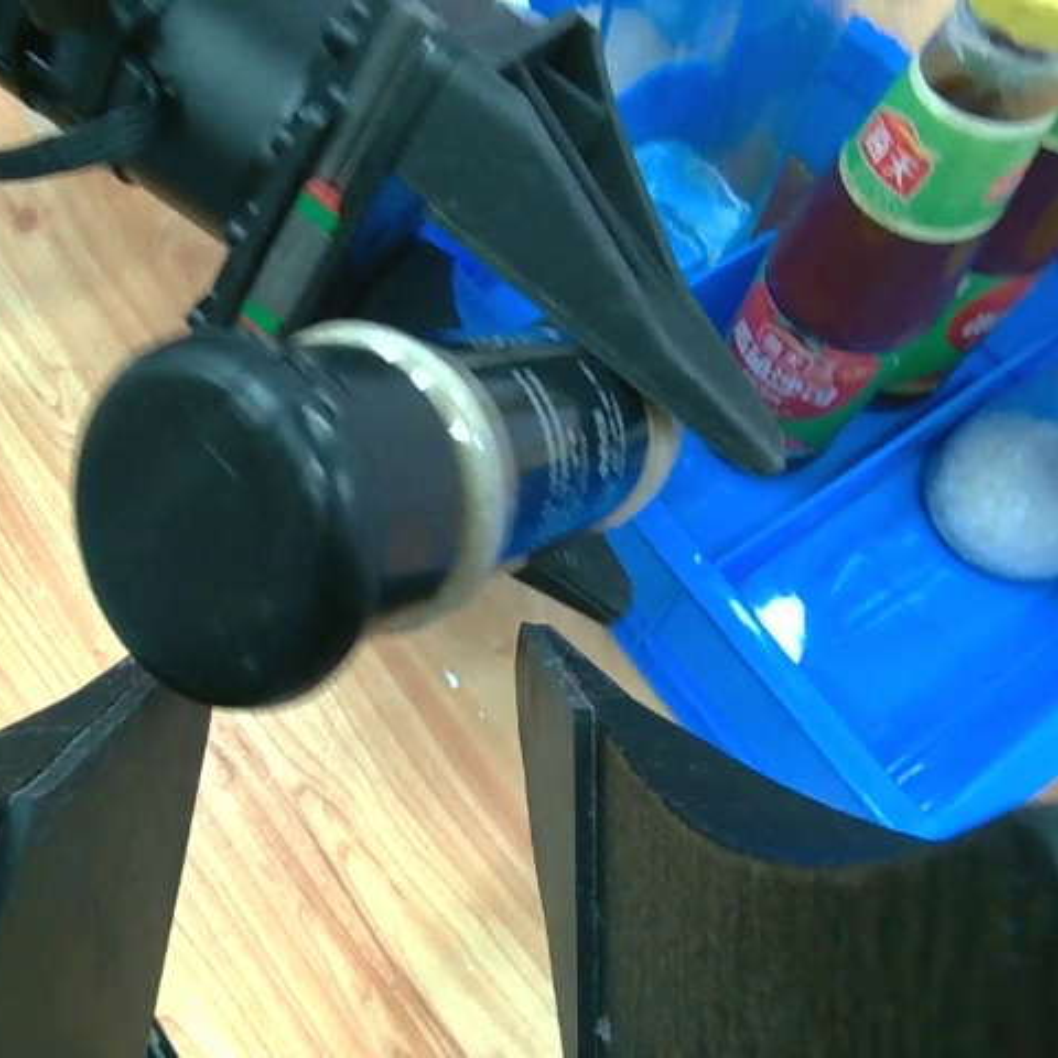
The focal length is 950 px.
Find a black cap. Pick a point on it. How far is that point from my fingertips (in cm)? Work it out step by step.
Where the fingertips would meet: pixel (360, 648), depth ≈ 14.9 cm
Black cap: pixel (234, 523), depth ≈ 10.0 cm
Forward = object depth − fingertip depth = 10.0 − 14.9 = -4.9 cm
Right of the fingertips ≈ -1.1 cm
Down from the fingertips ≈ -2.0 cm
Straight-line distance = √(forward² + right² + down²) = √((-4.9)² + (-1.1)² + (-2.0)²) = 5.4 cm
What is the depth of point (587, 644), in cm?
33.1
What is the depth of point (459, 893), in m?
0.300
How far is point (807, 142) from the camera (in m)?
0.313
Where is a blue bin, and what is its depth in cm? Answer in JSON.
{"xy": [865, 666], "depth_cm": 32.4}
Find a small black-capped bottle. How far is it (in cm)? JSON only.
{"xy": [320, 479], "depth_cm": 9.6}
